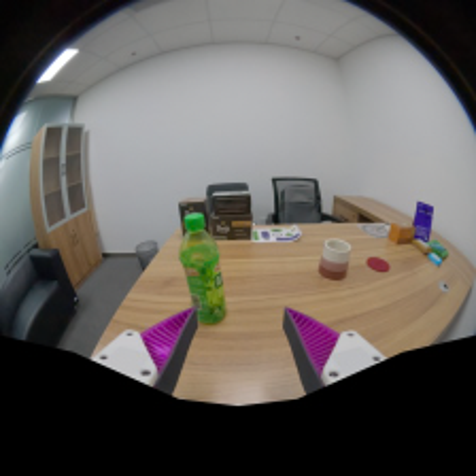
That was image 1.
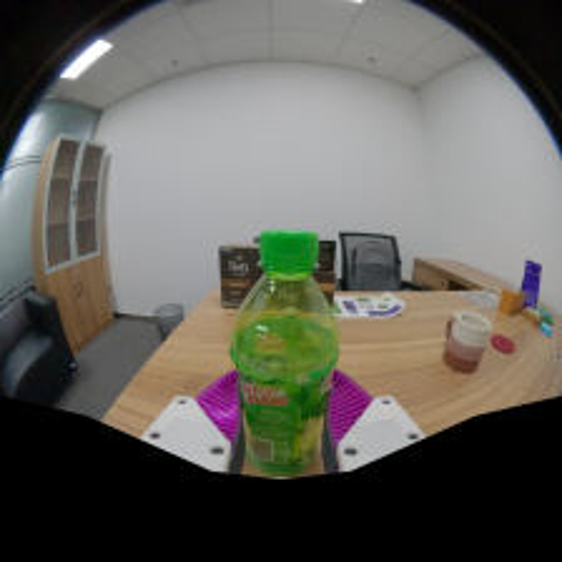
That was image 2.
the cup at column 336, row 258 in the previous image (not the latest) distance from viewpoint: 0.39 m
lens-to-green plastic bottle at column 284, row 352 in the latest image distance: 0.09 m
